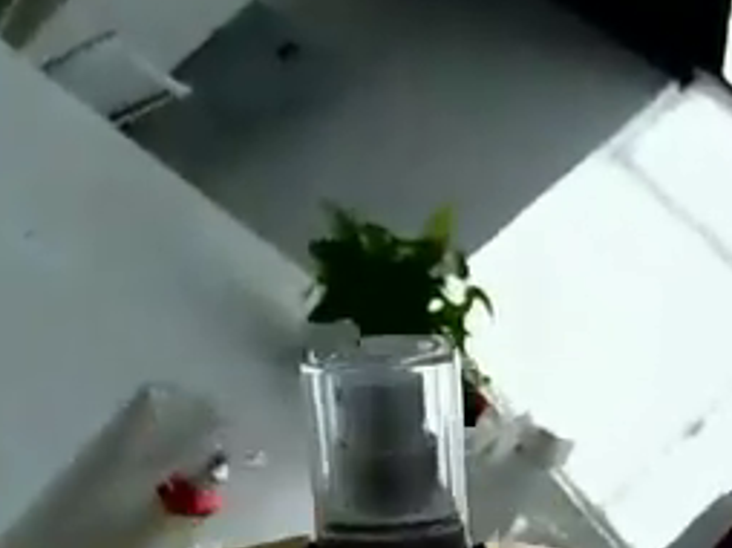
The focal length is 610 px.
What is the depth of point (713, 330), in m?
2.146
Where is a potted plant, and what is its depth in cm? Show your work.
Pixel: (381, 281)
Opposite edges: (313, 312), (472, 316)
Apparent span = √((472 - 313)² + (316 - 312)²) = 159 px
Physical span ≈ 29.2 cm
Depth = focal length × physical span / apparent span = 610 × 29.2 / 159 = 112.0 cm
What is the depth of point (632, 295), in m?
2.314
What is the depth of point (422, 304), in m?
1.084
